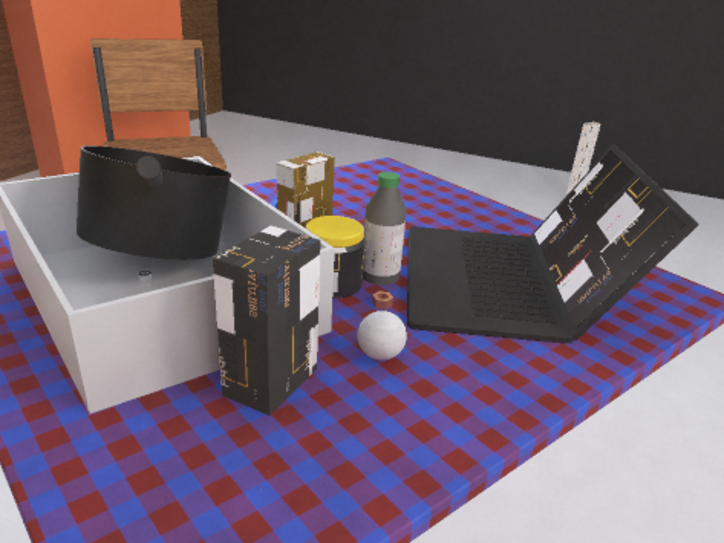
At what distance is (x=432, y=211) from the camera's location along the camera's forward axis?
1171 millimetres

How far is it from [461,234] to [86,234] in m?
0.60

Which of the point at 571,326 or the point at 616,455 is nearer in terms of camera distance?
the point at 571,326

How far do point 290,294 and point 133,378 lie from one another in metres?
0.19

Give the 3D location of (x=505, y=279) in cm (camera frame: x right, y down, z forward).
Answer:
(21.9, 1.2, 90.9)

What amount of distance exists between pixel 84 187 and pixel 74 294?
0.15 metres

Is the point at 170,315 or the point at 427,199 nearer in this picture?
the point at 170,315

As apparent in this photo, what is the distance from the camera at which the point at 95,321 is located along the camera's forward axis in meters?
0.57

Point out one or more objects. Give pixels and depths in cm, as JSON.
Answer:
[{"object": "laptop", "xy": [547, 263], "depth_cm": 95.0}, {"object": "box", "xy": [267, 317], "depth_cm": 56.6}, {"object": "bottle", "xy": [384, 231], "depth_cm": 85.5}, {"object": "pot", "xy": [147, 210], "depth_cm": 76.3}]

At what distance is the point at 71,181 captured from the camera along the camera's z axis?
886 millimetres

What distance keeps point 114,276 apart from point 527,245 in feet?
2.18

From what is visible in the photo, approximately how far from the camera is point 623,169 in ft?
2.97

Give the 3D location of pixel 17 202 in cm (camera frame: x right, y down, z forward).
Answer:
(-49.0, -9.7, 85.4)

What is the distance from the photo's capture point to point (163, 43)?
242.5cm

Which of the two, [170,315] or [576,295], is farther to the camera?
[576,295]

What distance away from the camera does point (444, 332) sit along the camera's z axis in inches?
31.07

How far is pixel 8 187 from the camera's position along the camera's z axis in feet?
2.75

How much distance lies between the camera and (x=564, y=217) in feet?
3.24
